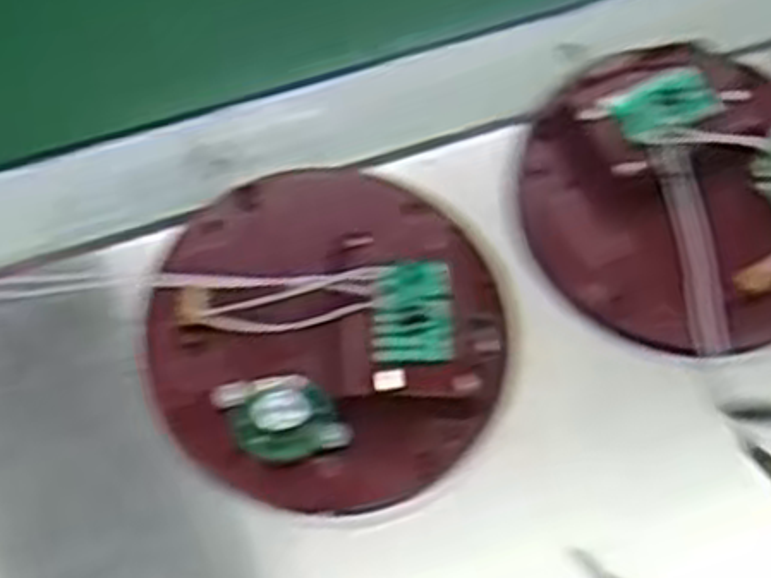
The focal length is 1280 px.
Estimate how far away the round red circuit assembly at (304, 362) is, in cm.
41.4
